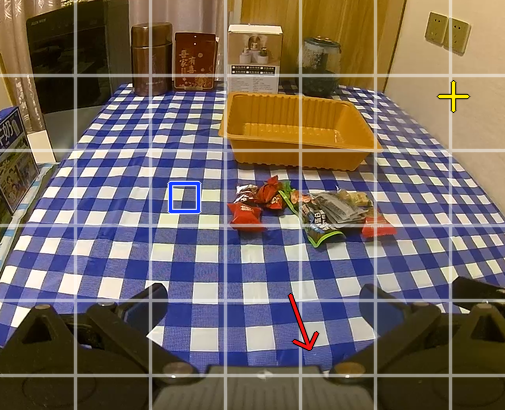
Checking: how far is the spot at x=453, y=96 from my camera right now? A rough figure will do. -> Maybe 572 mm.
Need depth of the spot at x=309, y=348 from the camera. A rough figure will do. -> Looks like 259 mm.
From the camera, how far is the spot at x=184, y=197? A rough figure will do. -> About 422 mm.
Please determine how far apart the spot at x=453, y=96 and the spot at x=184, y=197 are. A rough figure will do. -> I'd say 671 mm.
